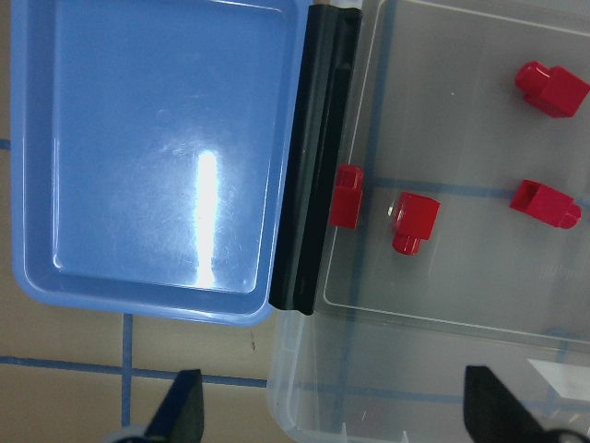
The left/right displacement of the red block @ (554,89) relative to the tool tip is 217 millimeters right.
In the eye-in-hand camera, the up/down gap between the gripper's aim and the red block @ (554,89) is 152 millimeters up.
From the look of it, the red block @ (554,89) is 380 millimeters from the camera.
